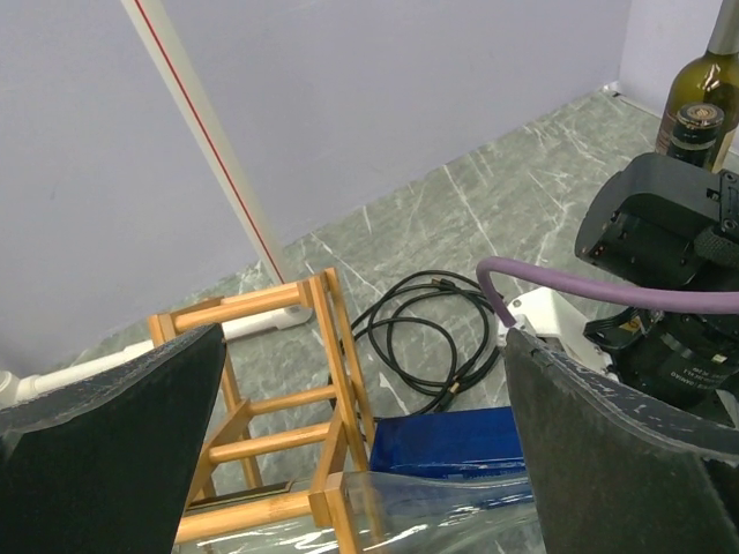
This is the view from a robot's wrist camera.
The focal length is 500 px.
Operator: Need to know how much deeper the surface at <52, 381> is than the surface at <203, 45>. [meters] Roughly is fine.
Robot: 0.10
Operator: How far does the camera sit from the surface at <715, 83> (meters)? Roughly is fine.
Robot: 0.49
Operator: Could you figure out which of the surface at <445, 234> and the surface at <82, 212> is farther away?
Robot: surface at <445, 234>
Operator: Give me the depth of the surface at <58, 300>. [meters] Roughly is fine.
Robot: 0.64
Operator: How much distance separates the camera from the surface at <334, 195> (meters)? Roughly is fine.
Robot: 0.74
